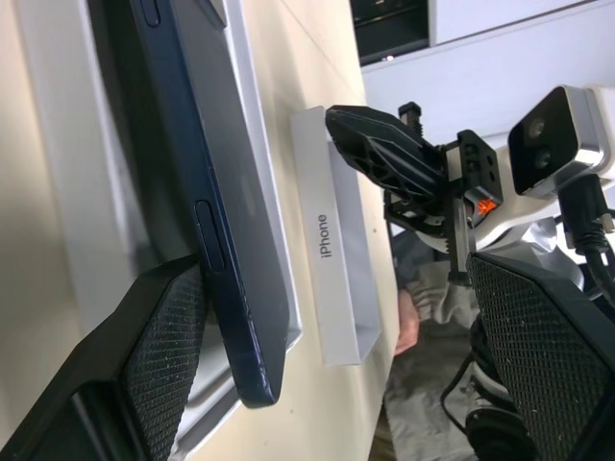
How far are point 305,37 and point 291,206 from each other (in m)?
0.190

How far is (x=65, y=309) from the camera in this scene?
96 mm

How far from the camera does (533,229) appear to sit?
24.7 centimetres

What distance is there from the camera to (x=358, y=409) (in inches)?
13.85

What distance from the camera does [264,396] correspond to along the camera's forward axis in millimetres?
97

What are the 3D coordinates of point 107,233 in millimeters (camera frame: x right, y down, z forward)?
(-52, 0, 96)

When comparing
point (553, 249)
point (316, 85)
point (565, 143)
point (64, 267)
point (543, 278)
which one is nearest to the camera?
point (543, 278)

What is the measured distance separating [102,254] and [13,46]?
0.056 metres

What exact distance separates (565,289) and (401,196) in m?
0.139

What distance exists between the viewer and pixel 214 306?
91mm

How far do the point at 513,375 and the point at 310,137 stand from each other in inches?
9.19

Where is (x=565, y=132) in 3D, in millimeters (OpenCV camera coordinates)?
(111, -45, 162)

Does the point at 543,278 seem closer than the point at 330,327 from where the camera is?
Yes

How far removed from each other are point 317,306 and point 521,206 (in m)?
0.157

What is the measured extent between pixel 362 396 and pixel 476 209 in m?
0.246

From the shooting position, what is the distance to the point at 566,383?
2.49 inches

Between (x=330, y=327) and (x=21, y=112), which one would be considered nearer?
(x=21, y=112)

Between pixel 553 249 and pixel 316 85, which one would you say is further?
pixel 316 85

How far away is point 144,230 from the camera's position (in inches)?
4.24

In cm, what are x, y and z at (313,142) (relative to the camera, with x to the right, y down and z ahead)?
(0.3, -6.9, 28.5)

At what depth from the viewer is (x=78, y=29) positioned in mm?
94

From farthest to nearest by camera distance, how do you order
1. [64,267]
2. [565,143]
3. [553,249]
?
1. [553,249]
2. [565,143]
3. [64,267]

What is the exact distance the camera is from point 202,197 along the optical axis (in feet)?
0.292
